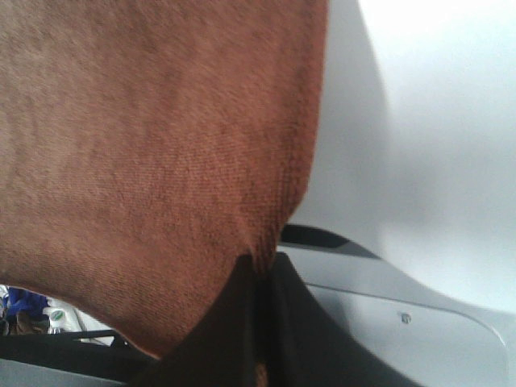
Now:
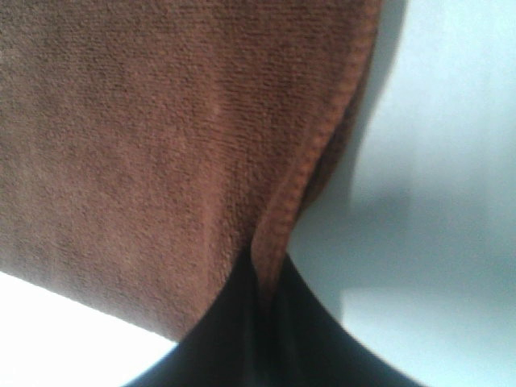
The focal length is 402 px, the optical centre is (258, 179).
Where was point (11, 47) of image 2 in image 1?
out of view
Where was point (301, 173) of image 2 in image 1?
moved
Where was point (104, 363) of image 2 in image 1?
out of view
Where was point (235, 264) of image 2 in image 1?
on the gripper
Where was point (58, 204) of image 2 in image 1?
out of view
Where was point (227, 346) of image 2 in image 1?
on the gripper
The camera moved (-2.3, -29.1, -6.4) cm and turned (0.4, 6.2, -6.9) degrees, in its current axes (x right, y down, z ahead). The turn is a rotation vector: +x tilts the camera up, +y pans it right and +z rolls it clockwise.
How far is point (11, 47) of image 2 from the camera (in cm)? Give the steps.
In image 1: out of view, so can't triangulate
Depth by eye ≈ 15.4 cm
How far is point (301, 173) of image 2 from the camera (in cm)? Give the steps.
In image 1: it moved, so can't triangulate
Depth by eye ≈ 10.5 cm
